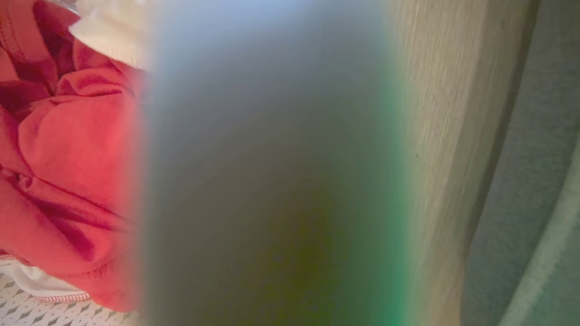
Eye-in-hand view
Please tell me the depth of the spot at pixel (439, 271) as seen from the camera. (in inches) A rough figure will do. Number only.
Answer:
9
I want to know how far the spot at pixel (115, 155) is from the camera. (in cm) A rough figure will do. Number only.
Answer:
17
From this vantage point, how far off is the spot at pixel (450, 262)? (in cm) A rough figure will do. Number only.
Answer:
22
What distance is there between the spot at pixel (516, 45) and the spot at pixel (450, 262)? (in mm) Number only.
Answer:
193
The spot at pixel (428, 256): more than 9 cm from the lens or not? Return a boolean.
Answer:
True
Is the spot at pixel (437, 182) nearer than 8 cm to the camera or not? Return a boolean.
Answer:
False
